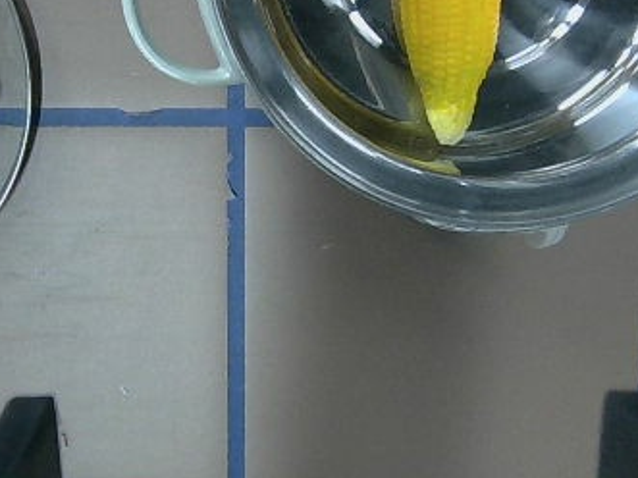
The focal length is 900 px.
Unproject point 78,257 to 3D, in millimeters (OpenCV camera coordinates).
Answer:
(-137, 11, 508)

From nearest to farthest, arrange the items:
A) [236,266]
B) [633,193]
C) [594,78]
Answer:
1. [633,193]
2. [594,78]
3. [236,266]

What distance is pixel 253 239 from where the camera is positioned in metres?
0.510

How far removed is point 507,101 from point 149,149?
0.193 metres

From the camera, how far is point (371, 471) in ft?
1.810

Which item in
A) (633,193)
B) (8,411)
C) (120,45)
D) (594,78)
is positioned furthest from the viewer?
(120,45)

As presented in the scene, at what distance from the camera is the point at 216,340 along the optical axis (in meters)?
0.525

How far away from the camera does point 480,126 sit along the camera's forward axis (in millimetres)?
437

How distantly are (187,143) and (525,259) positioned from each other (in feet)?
0.658

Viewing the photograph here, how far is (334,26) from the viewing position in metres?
0.437

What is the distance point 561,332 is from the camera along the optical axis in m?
0.532

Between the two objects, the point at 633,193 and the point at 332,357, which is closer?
the point at 633,193

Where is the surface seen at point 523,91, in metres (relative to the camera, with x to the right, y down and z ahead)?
(0.099, -0.072, 0.441)

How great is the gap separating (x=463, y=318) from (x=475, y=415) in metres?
0.061

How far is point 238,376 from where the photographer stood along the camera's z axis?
0.532 meters

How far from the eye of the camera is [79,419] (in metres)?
0.535

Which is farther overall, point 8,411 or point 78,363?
point 78,363

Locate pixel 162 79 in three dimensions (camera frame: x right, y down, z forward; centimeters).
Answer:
(-8.5, -8.6, 48.3)

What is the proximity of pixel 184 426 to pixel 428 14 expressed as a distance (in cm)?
28.6

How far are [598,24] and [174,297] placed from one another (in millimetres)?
268

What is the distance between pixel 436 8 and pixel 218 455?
0.979 ft

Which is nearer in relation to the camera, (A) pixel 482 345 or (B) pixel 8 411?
(B) pixel 8 411

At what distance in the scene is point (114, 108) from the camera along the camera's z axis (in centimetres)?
48.6
